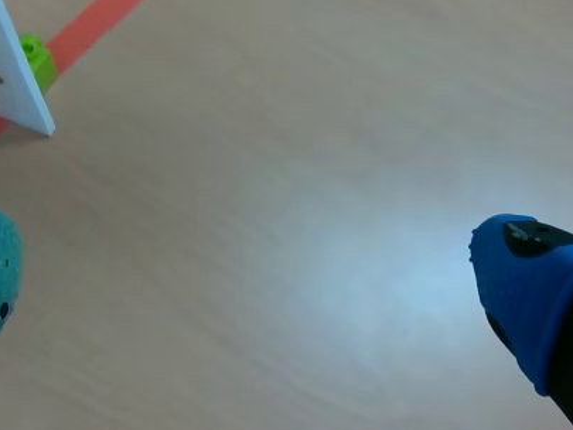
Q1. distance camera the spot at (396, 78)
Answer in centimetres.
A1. 34.8 cm

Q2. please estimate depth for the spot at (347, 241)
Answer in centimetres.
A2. 30.4 cm

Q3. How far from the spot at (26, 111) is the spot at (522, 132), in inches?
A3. 11.4 in

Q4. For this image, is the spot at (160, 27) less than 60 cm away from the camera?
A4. yes

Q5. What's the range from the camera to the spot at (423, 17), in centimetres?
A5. 36.9 cm

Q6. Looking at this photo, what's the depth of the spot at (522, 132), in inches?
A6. 13.7 in

